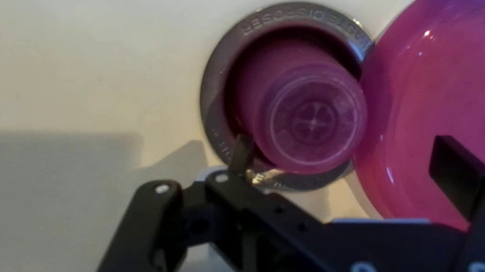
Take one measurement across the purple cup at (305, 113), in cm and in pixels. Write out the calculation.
Physical span: about 7.9 cm
Endpoints: (249, 56), (349, 157)
Span in the image = sqrt((349 - 249)^2 + (157 - 56)^2) = 142 px
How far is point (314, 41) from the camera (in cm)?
19.7
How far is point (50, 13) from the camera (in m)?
0.166
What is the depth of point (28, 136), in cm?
17.9
